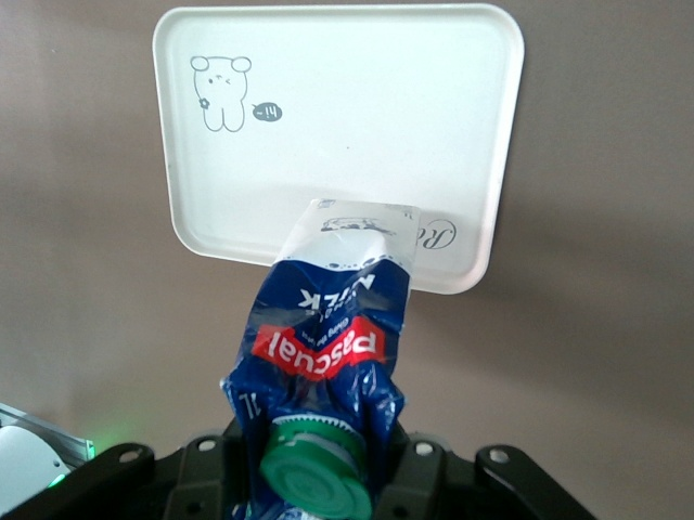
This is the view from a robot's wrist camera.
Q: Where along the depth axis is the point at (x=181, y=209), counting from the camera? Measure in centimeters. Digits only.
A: 42.6
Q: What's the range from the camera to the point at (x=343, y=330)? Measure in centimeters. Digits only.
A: 14.8
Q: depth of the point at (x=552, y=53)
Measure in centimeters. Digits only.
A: 29.5
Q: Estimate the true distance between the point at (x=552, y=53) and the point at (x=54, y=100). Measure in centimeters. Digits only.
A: 46.9
